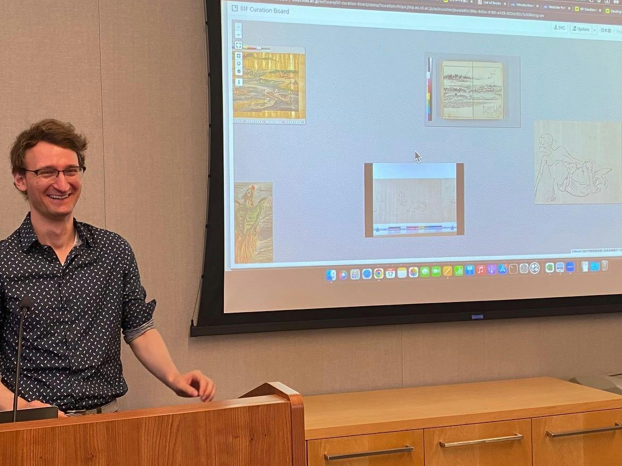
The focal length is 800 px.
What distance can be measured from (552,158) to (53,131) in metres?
2.11

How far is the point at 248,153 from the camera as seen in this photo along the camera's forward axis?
293cm

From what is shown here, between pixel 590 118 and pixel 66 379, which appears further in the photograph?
pixel 590 118

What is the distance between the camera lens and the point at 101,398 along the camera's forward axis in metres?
2.15

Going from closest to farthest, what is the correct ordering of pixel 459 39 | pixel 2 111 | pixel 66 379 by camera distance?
pixel 66 379 → pixel 2 111 → pixel 459 39

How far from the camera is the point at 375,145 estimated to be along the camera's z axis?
3.10 meters

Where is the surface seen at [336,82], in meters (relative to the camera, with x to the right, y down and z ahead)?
(0.09, -0.57, 3.05)

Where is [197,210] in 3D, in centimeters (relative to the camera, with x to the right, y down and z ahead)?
(-42, -8, 293)

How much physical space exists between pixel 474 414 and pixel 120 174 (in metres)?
1.49

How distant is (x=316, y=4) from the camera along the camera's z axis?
3.01 m

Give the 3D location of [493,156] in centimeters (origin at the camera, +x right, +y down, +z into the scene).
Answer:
(74, -31, 327)

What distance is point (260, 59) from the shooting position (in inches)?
116

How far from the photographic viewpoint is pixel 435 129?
3189mm

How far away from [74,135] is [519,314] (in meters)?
1.99

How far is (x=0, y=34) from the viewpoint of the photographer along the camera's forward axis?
2.70 m

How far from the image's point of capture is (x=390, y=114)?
10.2 ft

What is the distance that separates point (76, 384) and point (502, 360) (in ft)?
6.23

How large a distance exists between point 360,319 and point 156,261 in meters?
0.81

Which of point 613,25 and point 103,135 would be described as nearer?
point 103,135

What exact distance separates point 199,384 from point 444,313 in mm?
1434

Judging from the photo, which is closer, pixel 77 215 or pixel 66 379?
pixel 66 379

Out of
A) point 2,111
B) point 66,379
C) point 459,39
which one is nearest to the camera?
point 66,379

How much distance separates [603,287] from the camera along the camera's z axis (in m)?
3.45
